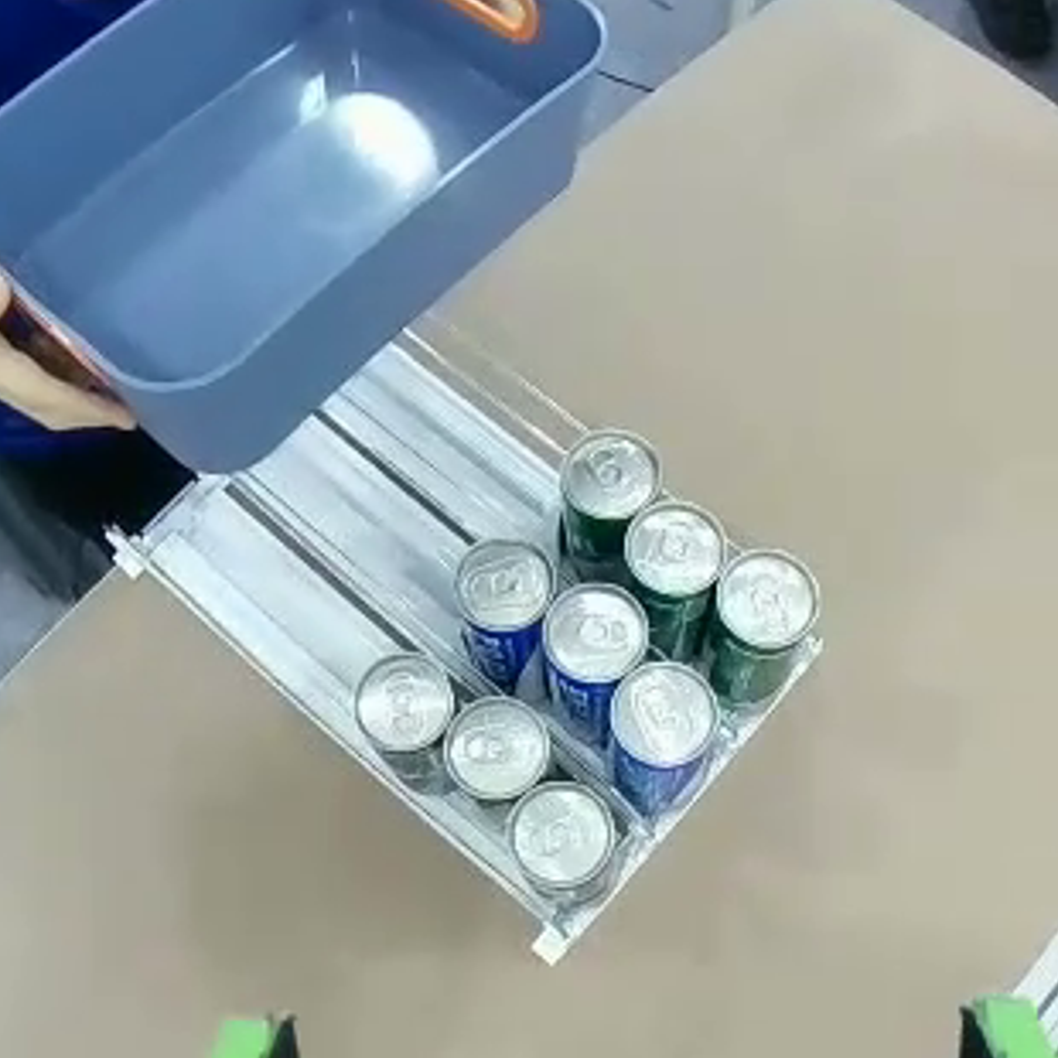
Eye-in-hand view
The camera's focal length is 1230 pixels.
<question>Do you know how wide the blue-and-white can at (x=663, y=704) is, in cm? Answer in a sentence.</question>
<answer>To grasp the blue-and-white can at (x=663, y=704), the gripper must open about 4.7 cm.</answer>
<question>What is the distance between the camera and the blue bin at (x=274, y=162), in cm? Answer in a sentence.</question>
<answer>Seen from the camera, the blue bin at (x=274, y=162) lies at a depth of 58.6 cm.</answer>
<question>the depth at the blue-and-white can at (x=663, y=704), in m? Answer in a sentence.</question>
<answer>The blue-and-white can at (x=663, y=704) is at a depth of 0.585 m.</answer>
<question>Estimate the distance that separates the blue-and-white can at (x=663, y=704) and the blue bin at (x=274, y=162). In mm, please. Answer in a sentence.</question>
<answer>A straight line from the blue-and-white can at (x=663, y=704) to the blue bin at (x=274, y=162) would be 344 mm long.</answer>
